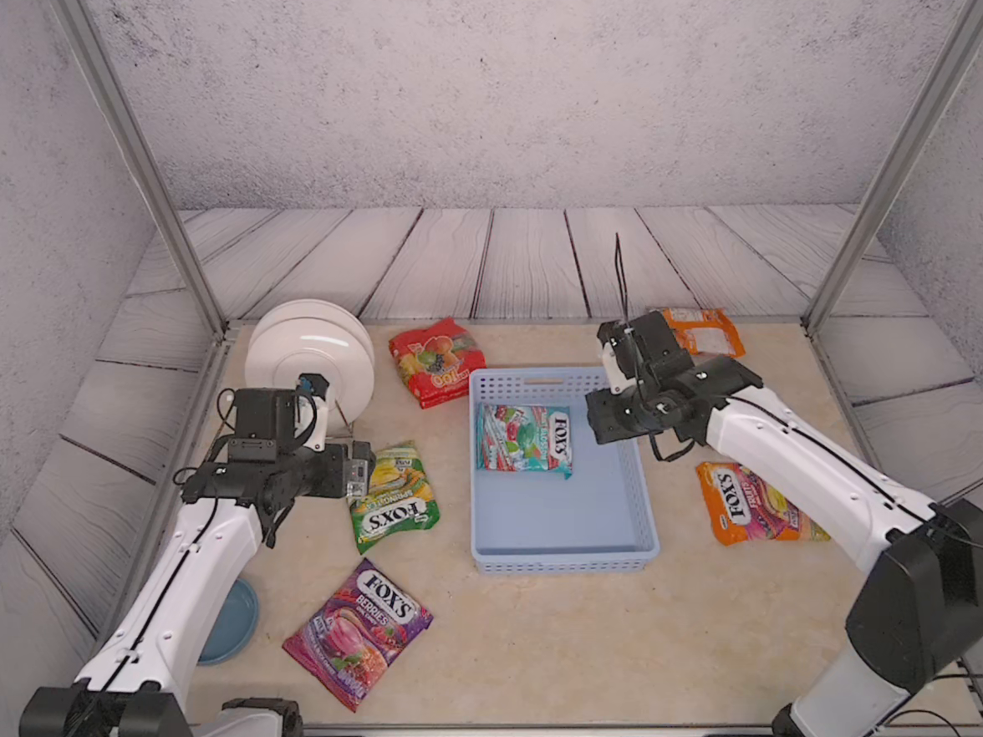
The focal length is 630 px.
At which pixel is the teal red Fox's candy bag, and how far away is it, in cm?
(519, 440), 103.3 cm
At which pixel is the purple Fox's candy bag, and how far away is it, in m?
(345, 644), 0.824 m
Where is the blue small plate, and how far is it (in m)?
(237, 612), 0.865 m
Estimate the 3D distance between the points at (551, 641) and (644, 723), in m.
0.15
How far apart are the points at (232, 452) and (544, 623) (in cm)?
48.4
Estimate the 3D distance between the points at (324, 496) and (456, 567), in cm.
26.2
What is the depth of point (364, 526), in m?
0.94
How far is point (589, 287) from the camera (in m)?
1.21
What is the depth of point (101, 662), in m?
0.43
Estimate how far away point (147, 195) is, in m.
1.02
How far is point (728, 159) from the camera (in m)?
1.00
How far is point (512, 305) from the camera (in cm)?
123.9
